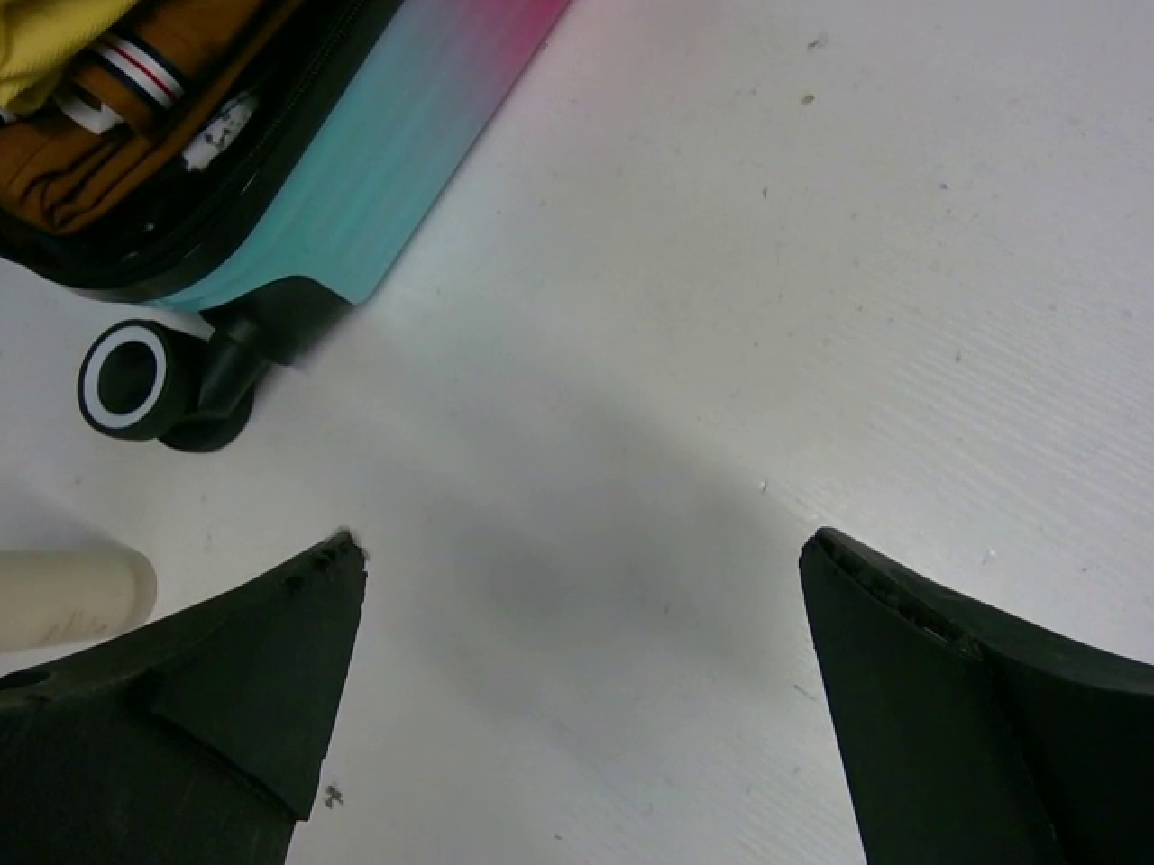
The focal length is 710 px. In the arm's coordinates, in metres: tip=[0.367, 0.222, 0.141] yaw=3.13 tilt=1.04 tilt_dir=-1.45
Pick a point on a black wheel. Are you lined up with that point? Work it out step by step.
Black wheel: at (137, 370)
Spot straight below the gripper: (656, 559)
Gap right in the picture ~ -0.218 m
Gap up in the picture ~ 0.081 m
Picture right, in the arm's axes = (cos(yaw), sin(yaw)) = (cos(3.13), sin(3.13)) = (-1.000, 0.012)
Picture up, in the arm's axes = (-sin(yaw), cos(yaw)) = (-0.012, -1.000)
Move = gap right * picture right + gap up * picture up = -0.218 * (-1.000, 0.012) + 0.081 * (-0.012, -1.000) = (0.217, -0.084) m
Target = tip + move = (0.367, 0.222) + (0.217, -0.084) = (0.584, 0.138) m
Distance to move = sqrt(0.217**2 + (-0.084)**2) = 0.233 m
Lined up (within 0.02 m)? 0.233 >= 0.02, so no
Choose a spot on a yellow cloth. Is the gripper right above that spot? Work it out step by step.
Yellow cloth: at (42, 31)
Spot straight below the gripper: (656, 559)
Gap right in the picture ~ -0.187 m
Gap up in the picture ~ 0.174 m
Picture right, in the arm's axes = (cos(yaw), sin(yaw)) = (cos(3.13), sin(3.13)) = (-1.000, 0.012)
Picture up, in the arm's axes = (-sin(yaw), cos(yaw)) = (-0.012, -1.000)
Move = gap right * picture right + gap up * picture up = -0.187 * (-1.000, 0.012) + 0.174 * (-0.012, -1.000) = (0.185, -0.176) m
Target = tip + move = (0.367, 0.222) + (0.185, -0.176) = (0.552, 0.046) m
Distance to move = sqrt(0.185**2 + (-0.176)**2) = 0.255 m
Lined up (within 0.02 m)? 0.255 >= 0.02, so no
